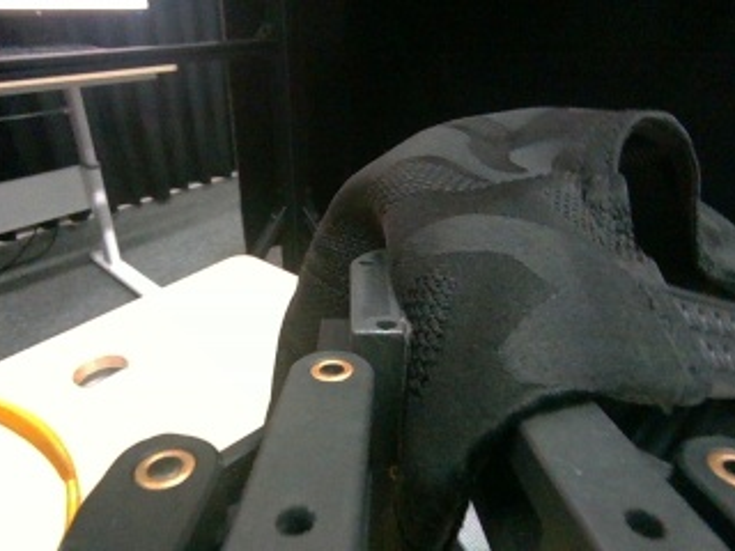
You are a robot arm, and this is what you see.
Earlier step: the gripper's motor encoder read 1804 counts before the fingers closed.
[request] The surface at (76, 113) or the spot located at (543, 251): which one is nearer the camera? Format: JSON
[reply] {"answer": "spot located at (543, 251)"}
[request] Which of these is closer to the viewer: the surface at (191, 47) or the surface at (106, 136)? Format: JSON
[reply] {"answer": "surface at (191, 47)"}
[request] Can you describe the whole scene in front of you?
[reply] Your dark gripper fingers, with copper-coloured rings at their joints, are in the foreground against a bunched-up dark knit fabric. A white surface with a round hole and a curved yellow-orange object lie to the left. Behind them are a table with a pale metal leg, a grey floor and dark curtains.
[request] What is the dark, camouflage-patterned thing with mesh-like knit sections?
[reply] It is a piece of stretchy knit fabric, possibly a garment.
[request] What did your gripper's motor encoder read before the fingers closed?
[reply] It read 1804 counts.
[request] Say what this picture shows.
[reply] Your gripper is at a dark patterned piece of knit fabric above a white table, in a room with a grey floor and dark curtains.
